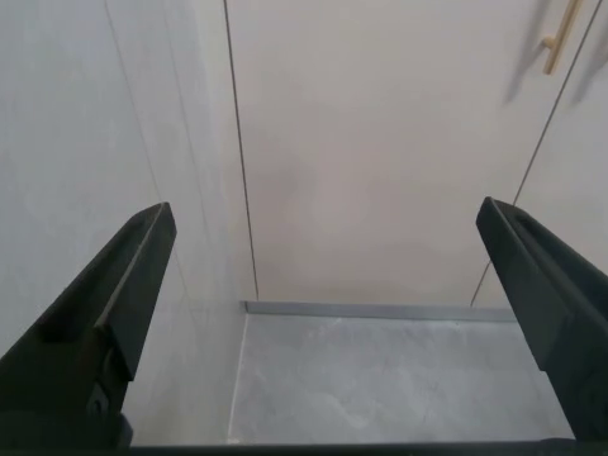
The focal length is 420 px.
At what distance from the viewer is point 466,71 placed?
1.641 feet

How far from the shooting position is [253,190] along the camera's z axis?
624 millimetres

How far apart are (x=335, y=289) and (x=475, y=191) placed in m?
0.30

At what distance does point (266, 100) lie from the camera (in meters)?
0.53

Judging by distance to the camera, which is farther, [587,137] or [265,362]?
[265,362]

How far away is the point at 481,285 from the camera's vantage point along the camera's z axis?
2.459 ft

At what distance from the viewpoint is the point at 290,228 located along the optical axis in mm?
673

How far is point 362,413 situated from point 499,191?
0.44 meters

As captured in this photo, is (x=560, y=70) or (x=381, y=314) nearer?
(x=560, y=70)

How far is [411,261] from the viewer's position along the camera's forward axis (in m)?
0.71

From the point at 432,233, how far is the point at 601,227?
26.6 cm

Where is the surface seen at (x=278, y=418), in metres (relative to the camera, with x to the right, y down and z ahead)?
(-0.045, 0.330, 0.703)

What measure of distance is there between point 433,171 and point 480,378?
43.4 centimetres

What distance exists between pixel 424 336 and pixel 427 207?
12.70 inches

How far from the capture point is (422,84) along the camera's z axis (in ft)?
1.68

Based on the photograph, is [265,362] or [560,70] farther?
[265,362]

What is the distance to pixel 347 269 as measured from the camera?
73.3 centimetres

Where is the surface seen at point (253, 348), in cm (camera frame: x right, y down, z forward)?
(-9.8, 23.8, 80.1)

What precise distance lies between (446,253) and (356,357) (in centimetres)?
26.9

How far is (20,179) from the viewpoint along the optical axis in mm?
181

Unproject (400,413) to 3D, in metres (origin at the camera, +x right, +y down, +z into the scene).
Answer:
(0.171, 0.328, 0.718)
